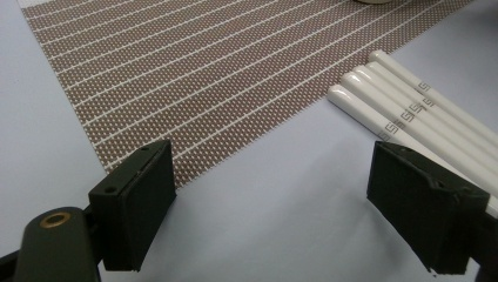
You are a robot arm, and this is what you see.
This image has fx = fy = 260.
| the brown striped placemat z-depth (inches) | 5.2 |
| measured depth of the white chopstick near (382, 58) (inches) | 5.3 |
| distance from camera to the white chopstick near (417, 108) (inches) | 4.7 |
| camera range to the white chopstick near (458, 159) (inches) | 4.2 |
